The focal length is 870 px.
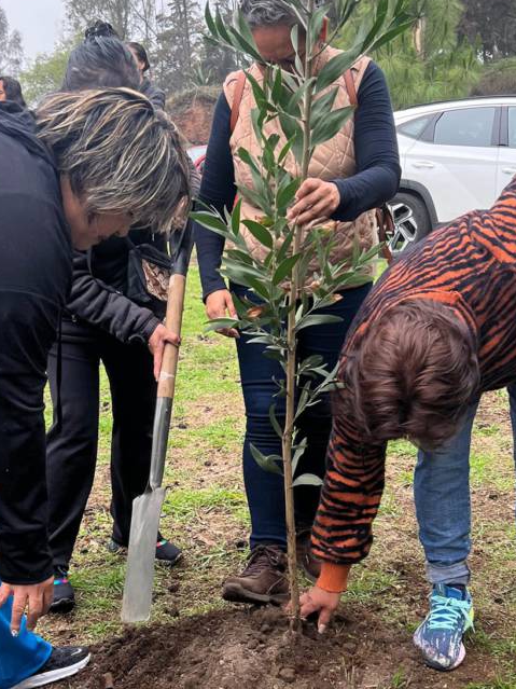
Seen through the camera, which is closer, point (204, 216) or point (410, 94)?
point (204, 216)

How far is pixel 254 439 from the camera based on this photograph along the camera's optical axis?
2.75m

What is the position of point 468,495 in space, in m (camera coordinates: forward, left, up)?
(2.60, -0.63, -0.45)

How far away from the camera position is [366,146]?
2.63 m

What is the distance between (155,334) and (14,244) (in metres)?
1.08

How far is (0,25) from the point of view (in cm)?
5708

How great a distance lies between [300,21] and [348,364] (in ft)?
2.82

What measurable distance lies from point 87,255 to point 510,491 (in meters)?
2.27

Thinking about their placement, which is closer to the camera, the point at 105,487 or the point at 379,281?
the point at 379,281

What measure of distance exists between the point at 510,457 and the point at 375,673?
2.23m

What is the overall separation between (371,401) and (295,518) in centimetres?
108

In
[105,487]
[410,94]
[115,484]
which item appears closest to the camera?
[115,484]

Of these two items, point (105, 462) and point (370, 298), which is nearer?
point (370, 298)

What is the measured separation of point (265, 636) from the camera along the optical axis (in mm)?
2582

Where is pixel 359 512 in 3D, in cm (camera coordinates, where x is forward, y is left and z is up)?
(228, -27, -44)

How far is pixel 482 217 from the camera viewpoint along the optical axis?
232 centimetres

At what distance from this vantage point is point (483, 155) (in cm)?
945

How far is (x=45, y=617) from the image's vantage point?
10.1ft

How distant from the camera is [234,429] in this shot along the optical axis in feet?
16.5

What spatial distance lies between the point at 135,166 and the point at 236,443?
3080 millimetres

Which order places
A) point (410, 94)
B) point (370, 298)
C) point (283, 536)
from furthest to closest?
1. point (410, 94)
2. point (283, 536)
3. point (370, 298)

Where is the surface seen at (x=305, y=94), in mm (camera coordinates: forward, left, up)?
(2092, -108, 575)

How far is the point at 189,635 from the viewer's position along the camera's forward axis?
109 inches
